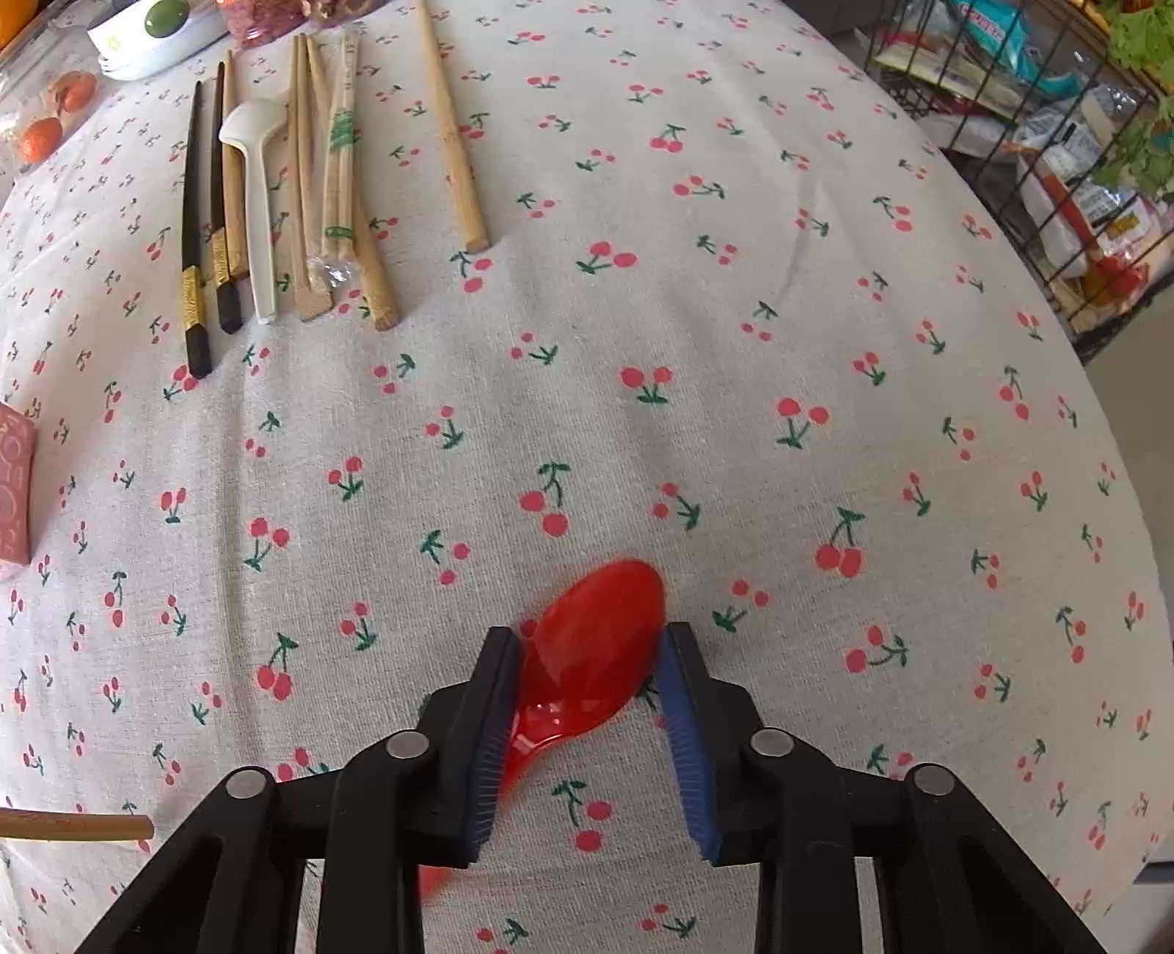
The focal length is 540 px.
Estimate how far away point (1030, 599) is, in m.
0.119
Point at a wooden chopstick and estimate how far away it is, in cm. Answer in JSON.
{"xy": [475, 240], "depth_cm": 15.2}
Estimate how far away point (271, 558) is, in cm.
13.0
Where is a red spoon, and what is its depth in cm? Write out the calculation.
Pixel: (593, 643)
Endpoints: (529, 637), (609, 717)
Apparent size = sqrt((609 - 529)^2 + (717 - 637)^2) = 113 px
Real size ≈ 2.5 cm
Depth = focal length * real size / apparent size = 540 * 2.5 / 113 = 11.9 cm
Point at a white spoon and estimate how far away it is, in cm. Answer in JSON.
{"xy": [254, 120], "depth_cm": 16.5}
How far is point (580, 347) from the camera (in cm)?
14.5
